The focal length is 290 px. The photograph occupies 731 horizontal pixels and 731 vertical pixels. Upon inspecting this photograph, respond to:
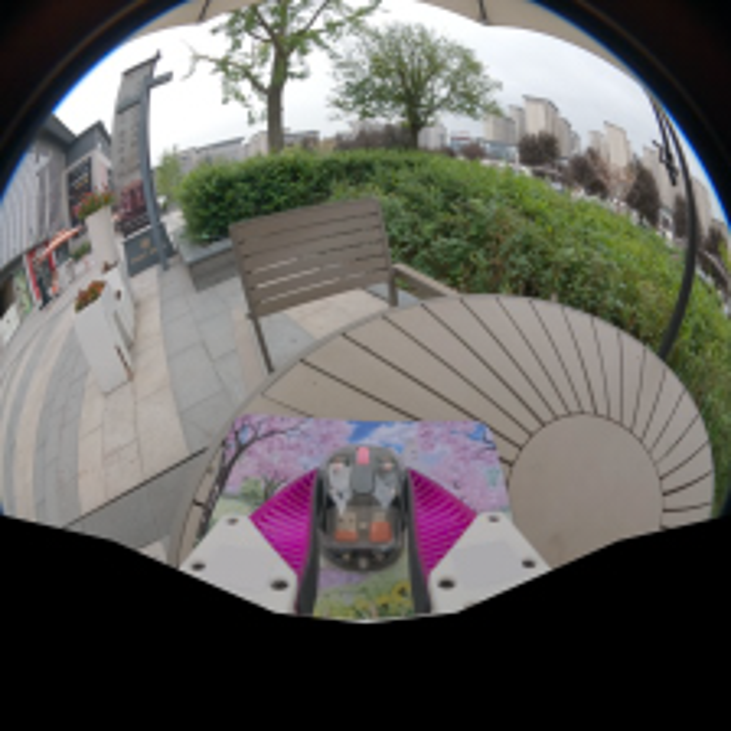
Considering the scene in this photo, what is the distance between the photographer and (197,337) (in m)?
1.86

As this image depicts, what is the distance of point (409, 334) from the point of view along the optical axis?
1.339ft

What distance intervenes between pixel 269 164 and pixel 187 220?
44.90 inches

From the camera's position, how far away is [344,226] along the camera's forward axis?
2.760 feet

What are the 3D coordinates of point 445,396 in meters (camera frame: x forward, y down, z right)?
(0.315, 0.036, 0.090)

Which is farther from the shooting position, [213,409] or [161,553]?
[213,409]

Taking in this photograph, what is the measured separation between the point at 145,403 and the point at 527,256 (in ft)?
8.56

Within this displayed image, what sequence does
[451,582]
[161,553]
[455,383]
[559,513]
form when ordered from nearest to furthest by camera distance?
1. [451,582]
2. [559,513]
3. [455,383]
4. [161,553]

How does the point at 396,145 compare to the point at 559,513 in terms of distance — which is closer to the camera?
the point at 559,513

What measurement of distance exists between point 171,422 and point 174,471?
0.33 meters

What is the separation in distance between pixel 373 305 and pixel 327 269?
128.6cm

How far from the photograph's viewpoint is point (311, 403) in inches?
12.46

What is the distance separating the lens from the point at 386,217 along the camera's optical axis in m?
2.20

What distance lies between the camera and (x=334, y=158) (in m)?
2.96

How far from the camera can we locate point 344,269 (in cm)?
86.8

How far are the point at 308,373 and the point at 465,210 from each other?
2203 mm

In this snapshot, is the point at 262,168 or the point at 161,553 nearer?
the point at 161,553

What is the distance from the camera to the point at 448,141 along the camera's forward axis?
438.0cm

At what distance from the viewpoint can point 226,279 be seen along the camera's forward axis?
2629 mm

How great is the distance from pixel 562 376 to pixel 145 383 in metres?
2.12

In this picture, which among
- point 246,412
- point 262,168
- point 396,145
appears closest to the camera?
point 246,412

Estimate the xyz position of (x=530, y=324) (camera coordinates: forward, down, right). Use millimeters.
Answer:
(423, -67, 278)

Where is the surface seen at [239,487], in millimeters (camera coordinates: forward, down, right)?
(230, 115, -118)
